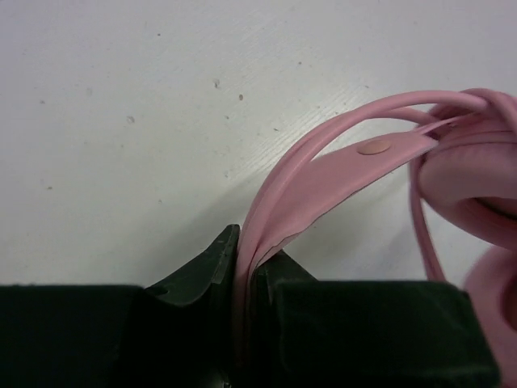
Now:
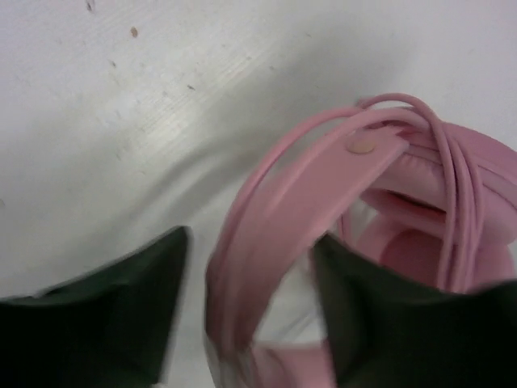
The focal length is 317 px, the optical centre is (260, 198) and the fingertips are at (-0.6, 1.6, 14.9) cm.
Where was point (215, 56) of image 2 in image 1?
[293, 107]
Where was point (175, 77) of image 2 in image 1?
[266, 123]
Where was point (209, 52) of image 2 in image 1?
[289, 105]
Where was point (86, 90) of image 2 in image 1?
[210, 134]
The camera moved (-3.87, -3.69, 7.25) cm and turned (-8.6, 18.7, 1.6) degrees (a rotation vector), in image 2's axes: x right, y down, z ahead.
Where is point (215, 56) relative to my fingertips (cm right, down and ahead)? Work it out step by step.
Match in image 1: (293, 107)
Lens distortion: small
Corrected for the turn = (293, 107) rotated by (8.6, -18.7, -1.6) degrees = (183, 50)
Disparity in x = 183 - 215 = -32 px
Pixels from centre = 183 - 260 = -77 px
Depth = (focal length × move right - pixels from centre × move ahead) / disparity = (317 × (-3.87) - (-77) × 7.25) / (-32) = (-1226.79 - (-558.25)) / (-32) = -668.54 / (-32) = 20.9 cm
Right of the camera = (x - centre x) × depth / focal length = (215 - 260) × 20.9 / 317 = -3.0 cm
Down from the camera = (y - centre y) × depth / focal length = (56 - 198) × 20.9 / 317 = -9.4 cm
From the fingertips = (right, down, depth) - fingertips = (-3.0, -9.4, 20.9) - (-0.6, 1.6, 14.9) = (-2.4, -11.0, 6.0) cm
Would the fingertips close on that exact spot? no
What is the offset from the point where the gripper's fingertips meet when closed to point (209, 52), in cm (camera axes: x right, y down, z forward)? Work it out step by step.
Match in image 1: (289, 105)
Lens distortion: small
Corrected for the turn = (289, 105) rotated by (8.6, -18.7, -1.6) degrees = (179, 48)
Disparity in x = 179 - 209 = -30 px
Pixels from centre = 179 - 260 = -81 px
Depth = (focal length × move right - pixels from centre × move ahead) / disparity = (317 × (-3.87) - (-81) × 7.25) / (-30) = (-1226.79 - (-587.25)) / (-30) = -639.54 / (-30) = 21.3 cm
Right of the camera = (x - centre x) × depth / focal length = (209 - 260) × 21.3 / 317 = -3.4 cm
Down from the camera = (y - centre y) × depth / focal length = (52 - 198) × 21.3 / 317 = -9.8 cm
From the fingertips = (right, down, depth) - fingertips = (-3.4, -9.8, 21.3) - (-0.6, 1.6, 14.9) = (-2.8, -11.4, 6.4) cm
Would the fingertips close on that exact spot? no
